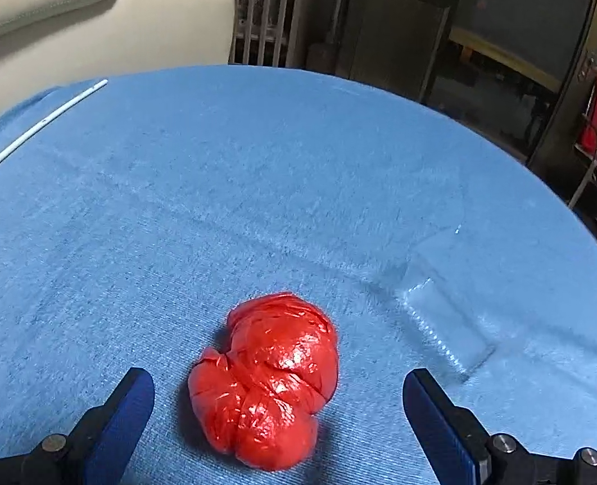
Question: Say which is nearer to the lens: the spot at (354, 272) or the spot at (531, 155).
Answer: Closer: the spot at (354, 272)

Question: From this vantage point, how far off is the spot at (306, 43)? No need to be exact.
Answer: The depth is 1793 mm.

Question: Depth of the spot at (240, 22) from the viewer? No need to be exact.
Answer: I'd say 1710 mm.

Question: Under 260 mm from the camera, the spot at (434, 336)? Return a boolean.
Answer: True

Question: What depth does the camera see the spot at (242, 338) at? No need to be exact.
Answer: Roughly 128 mm.

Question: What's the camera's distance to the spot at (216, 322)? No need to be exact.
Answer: Approximately 177 mm.

